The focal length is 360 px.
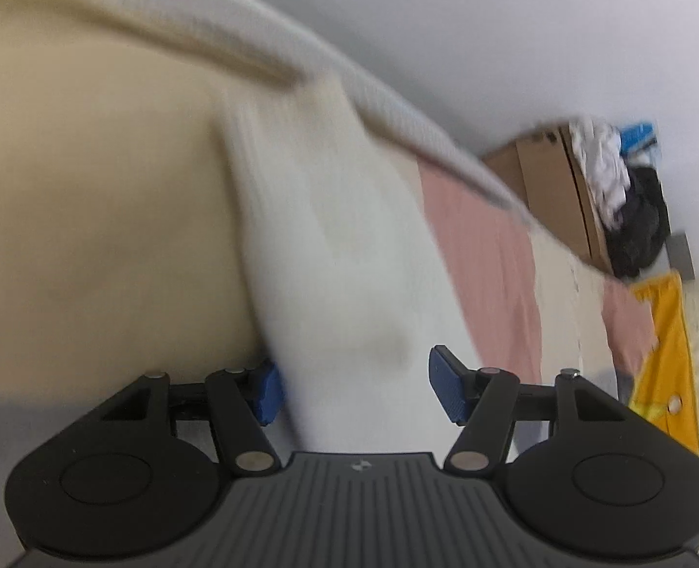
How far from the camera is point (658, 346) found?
66.9cm

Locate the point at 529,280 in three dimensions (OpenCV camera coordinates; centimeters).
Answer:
(19.0, -0.3, 35.5)

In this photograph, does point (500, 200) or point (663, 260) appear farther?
point (663, 260)

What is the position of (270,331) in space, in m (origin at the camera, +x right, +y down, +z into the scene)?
(-0.032, 0.019, 0.146)

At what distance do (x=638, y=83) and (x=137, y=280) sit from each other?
1121 millimetres

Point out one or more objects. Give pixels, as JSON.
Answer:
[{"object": "sleeve", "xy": [344, 265]}]

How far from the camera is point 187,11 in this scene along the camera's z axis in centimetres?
14.3

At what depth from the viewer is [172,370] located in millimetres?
125

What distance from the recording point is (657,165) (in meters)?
0.87

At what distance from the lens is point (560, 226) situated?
822 mm

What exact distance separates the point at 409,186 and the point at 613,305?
642 millimetres

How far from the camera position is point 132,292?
0.391 feet

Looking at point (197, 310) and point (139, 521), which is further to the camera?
point (197, 310)

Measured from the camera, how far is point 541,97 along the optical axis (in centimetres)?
76.9

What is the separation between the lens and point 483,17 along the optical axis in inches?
22.76

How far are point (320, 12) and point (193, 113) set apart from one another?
69.0 cm

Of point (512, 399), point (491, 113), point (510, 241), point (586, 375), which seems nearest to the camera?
point (512, 399)

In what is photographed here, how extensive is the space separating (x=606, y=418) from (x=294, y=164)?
0.16 m
